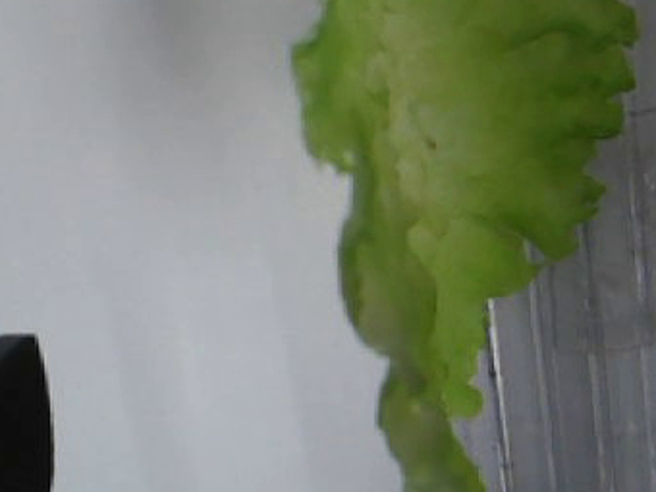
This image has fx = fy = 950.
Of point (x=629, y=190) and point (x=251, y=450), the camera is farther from point (x=251, y=450).
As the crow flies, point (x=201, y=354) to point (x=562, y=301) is 8 centimetres.
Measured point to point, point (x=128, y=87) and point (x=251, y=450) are 9 centimetres apart.
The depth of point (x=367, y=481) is 23 centimetres.
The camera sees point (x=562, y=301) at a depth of 21 centimetres.
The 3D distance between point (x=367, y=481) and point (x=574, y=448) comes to 5 centimetres.
